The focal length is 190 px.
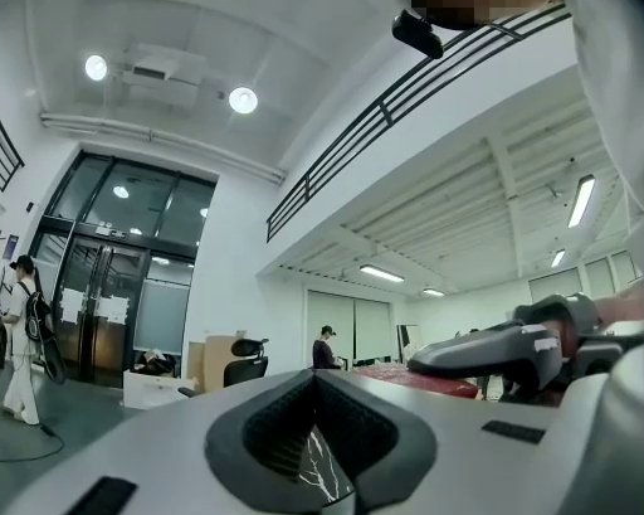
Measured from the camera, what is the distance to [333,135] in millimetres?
3059

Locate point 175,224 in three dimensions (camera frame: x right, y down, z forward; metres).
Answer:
(-2.994, -0.744, 3.316)

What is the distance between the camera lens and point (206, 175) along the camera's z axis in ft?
12.705

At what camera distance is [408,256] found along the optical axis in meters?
3.446

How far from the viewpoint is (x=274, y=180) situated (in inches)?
178.35

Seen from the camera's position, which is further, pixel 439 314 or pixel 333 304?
pixel 439 314

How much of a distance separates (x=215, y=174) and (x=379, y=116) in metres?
3.605

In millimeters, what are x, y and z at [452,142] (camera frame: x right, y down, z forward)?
(931, -841, 1139)

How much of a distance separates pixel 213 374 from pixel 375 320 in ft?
15.091

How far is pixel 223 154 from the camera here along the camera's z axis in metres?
3.667

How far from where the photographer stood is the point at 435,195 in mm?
1992

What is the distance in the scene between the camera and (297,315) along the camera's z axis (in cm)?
393.8

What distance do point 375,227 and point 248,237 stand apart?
2610 millimetres

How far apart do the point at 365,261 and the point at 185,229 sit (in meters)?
3.703

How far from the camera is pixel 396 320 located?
589.4 centimetres

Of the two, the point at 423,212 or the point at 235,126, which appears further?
the point at 235,126

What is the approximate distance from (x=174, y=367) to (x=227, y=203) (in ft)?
11.066

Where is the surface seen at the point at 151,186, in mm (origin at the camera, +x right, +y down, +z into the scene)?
(-3664, -1647, 3200)

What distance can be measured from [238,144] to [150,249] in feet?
9.865

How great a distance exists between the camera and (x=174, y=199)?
135.95 inches

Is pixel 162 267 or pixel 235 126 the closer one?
pixel 162 267

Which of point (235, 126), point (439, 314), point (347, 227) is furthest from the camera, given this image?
point (439, 314)

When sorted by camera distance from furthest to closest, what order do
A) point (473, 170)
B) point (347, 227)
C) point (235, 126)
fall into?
1. point (235, 126)
2. point (347, 227)
3. point (473, 170)
